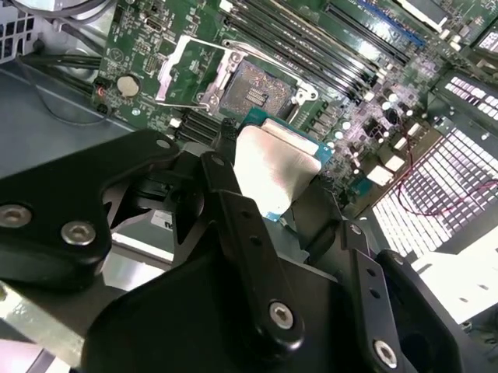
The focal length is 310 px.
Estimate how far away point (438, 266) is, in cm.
23.3
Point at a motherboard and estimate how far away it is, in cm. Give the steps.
Position in the image: (348, 70)
Opposite edges: (94, 103), (426, 103)
Apparent size = 426 - 94 = 332 px
Actual size: about 32.9 cm
Depth = focal length * actual size / apparent size = 310 * 32.9 / 332 = 30.7 cm
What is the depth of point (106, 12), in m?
0.28
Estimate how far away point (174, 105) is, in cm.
30.5
